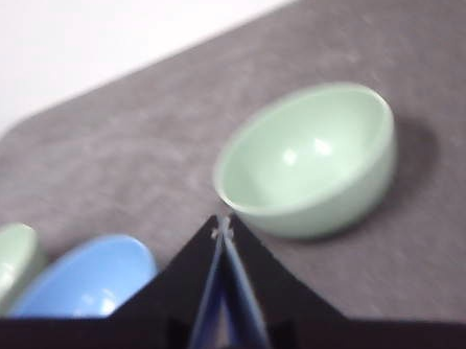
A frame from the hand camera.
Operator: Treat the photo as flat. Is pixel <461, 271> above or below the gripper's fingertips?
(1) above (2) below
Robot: 2
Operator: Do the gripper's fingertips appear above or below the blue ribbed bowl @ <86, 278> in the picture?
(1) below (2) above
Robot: 2
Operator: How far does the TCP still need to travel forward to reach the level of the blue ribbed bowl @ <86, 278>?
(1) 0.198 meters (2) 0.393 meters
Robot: 1
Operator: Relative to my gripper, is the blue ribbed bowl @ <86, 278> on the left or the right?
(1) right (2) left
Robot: 2
